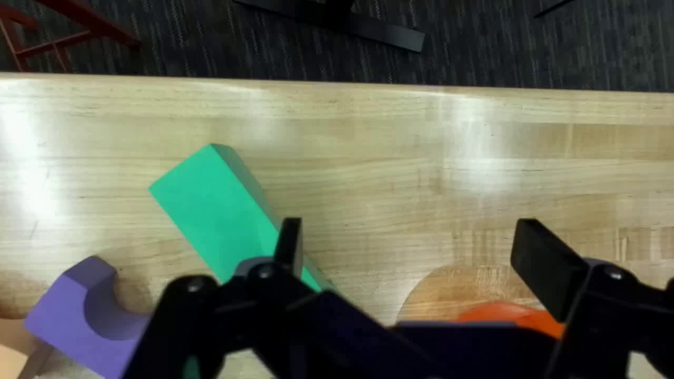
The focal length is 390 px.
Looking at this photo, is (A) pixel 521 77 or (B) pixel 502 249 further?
(A) pixel 521 77

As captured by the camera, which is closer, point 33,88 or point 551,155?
point 33,88

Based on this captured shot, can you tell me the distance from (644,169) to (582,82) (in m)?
1.296

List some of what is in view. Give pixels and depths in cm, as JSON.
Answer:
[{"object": "green arch", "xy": [221, 215], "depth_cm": 18.3}]

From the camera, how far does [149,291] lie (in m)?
0.257

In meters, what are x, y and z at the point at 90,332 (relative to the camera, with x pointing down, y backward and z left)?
(0.081, -0.217, 0.139)

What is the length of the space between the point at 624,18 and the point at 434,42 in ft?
2.375

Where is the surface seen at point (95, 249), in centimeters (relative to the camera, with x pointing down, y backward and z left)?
(3.9, -25.0, 15.6)

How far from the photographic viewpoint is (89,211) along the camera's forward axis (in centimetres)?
24.7

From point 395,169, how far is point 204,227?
14.1cm

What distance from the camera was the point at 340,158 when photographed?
26.6 cm

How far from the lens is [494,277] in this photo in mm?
290

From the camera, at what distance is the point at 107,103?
0.795 ft

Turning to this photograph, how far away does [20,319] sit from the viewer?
9.31 inches

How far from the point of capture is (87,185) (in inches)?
9.66

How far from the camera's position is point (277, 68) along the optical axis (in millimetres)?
1177

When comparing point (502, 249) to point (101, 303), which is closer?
point (101, 303)

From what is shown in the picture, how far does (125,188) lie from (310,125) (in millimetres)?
126
